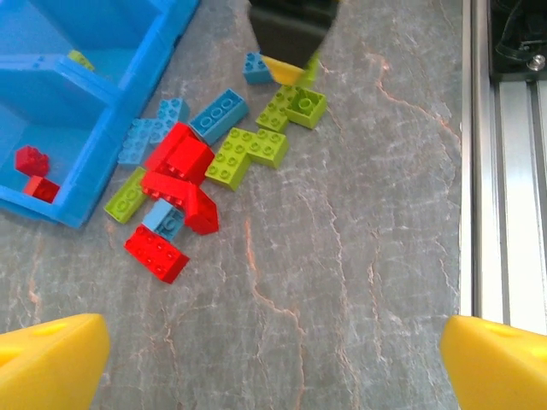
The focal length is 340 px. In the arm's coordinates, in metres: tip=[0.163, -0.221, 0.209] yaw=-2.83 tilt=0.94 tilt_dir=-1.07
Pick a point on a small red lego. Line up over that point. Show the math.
Small red lego: pixel (149, 248)
Spot straight below the gripper: (340, 358)
Gap right in the image: about -0.176 m
Gap up in the image: about 0.103 m
Image right, in the arm's axes = (cos(yaw), sin(yaw)) = (cos(-2.83), sin(-2.83)) = (-0.952, -0.307)
Image up, in the arm's axes = (-sin(yaw), cos(yaw)) = (0.307, -0.952)
Move = gap right * image right + gap up * image up = -0.176 * (-0.952, -0.307) + 0.103 * (0.307, -0.952) = (0.199, -0.044) m
Target = tip + move = (0.163, -0.221) + (0.199, -0.044) = (0.362, -0.265) m
Length of the move = sqrt(0.199^2 + (-0.044)^2) = 0.204 m
Lined up already (within 0.02 m)? 0.204 >= 0.02, so no
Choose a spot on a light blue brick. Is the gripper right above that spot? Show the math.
Light blue brick: pixel (228, 108)
Spot straight below the gripper: (340, 358)
Gap right in the image: about -0.098 m
Gap up in the image: about 0.260 m
Image right, in the arm's axes = (cos(yaw), sin(yaw)) = (cos(-2.83), sin(-2.83)) = (-0.952, -0.307)
Image up, in the arm's axes = (-sin(yaw), cos(yaw)) = (0.307, -0.952)
Move = gap right * image right + gap up * image up = -0.098 * (-0.952, -0.307) + 0.260 * (0.307, -0.952) = (0.173, -0.217) m
Target = tip + move = (0.163, -0.221) + (0.173, -0.217) = (0.336, -0.438) m
Length of the move = sqrt(0.173^2 + (-0.217)^2) = 0.278 m
Lined up (within 0.02 m)? 0.278 >= 0.02, so no
